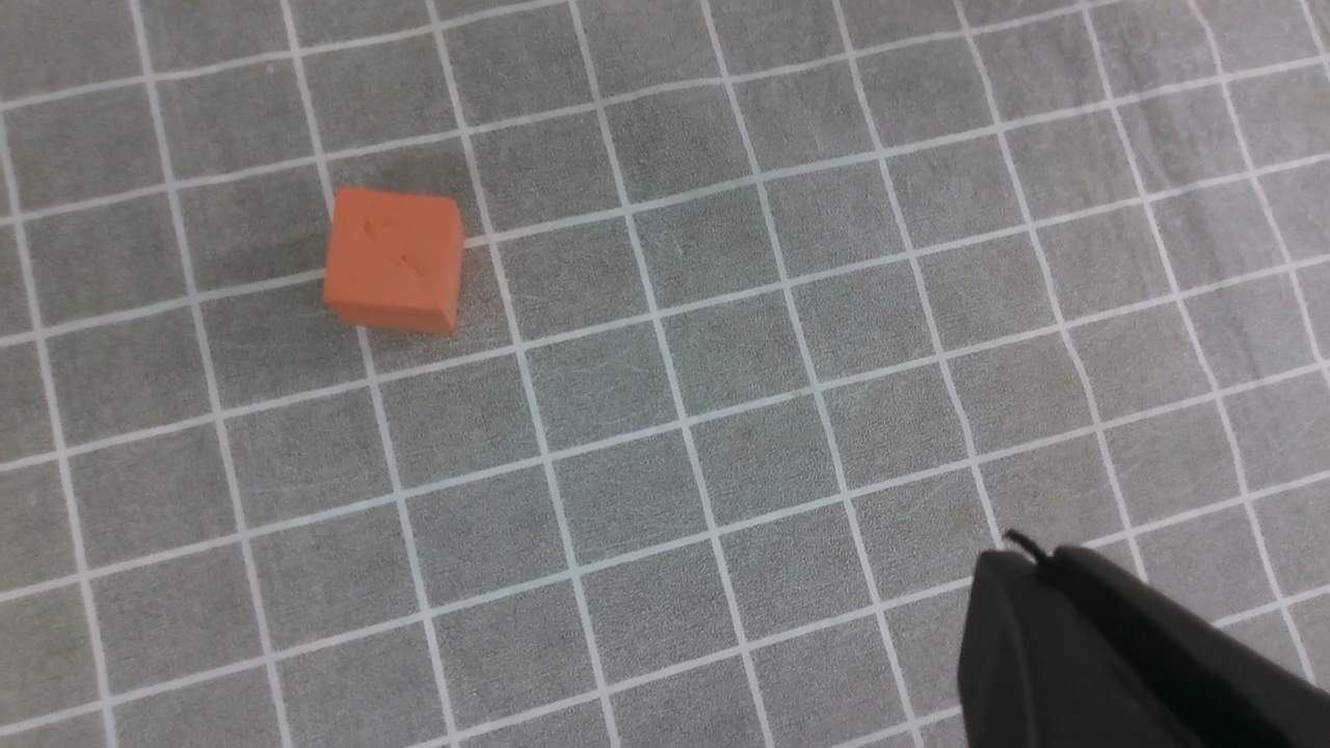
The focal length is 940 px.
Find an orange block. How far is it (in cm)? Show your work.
Position in the image: (395, 245)
Edge pixels: (328, 253), (460, 267)
Size in the image = √((460 - 328)² + (267 - 253)²) = 133 px
Real size ≈ 3.9 cm
Depth = focal length × real size / size in the image = 940 × 3.9 / 133 = 27.6 cm
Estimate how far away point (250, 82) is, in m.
0.32
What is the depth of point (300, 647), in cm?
28.9
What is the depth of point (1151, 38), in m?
0.38
